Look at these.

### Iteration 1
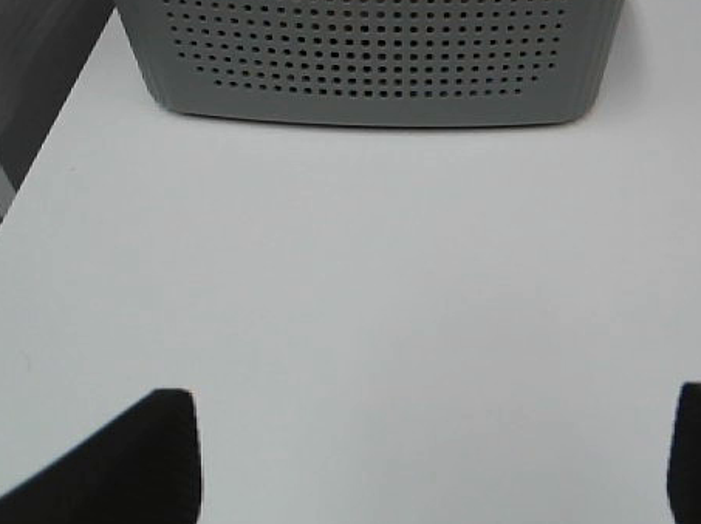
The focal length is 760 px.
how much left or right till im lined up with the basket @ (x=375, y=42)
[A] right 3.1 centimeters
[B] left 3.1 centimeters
B

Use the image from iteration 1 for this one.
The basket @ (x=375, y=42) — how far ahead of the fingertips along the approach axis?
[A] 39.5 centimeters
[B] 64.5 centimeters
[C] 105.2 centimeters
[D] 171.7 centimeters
A


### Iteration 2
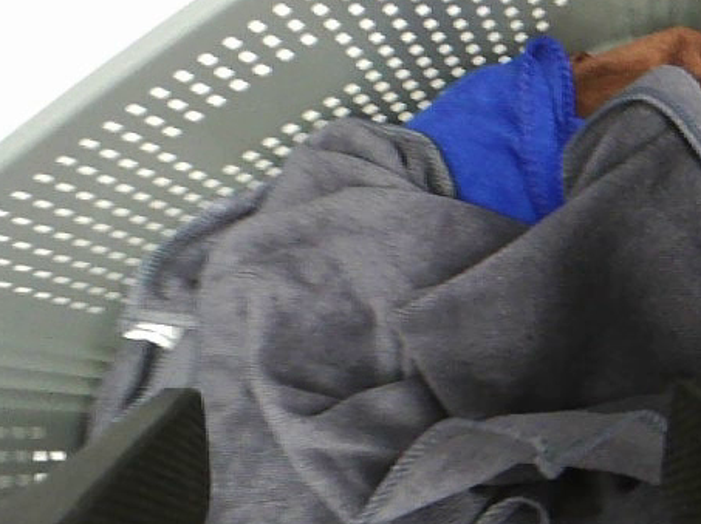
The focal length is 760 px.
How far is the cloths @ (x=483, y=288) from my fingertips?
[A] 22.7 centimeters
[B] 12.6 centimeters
B


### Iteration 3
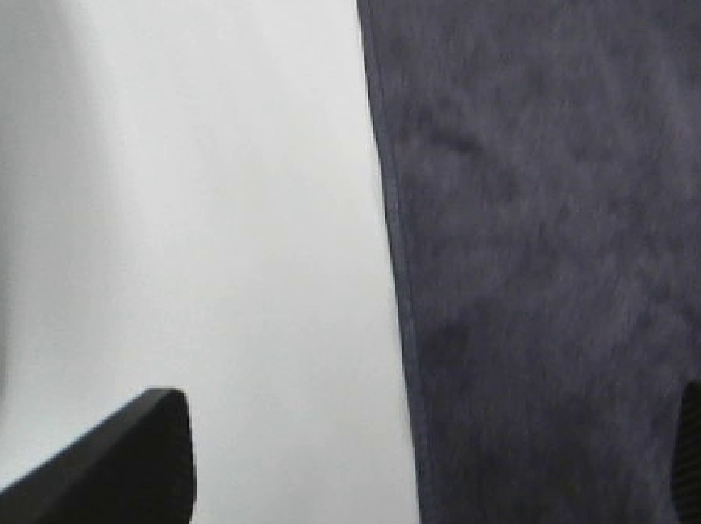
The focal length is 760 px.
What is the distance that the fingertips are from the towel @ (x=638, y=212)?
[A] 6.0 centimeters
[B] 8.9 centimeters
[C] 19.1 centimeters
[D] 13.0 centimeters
C

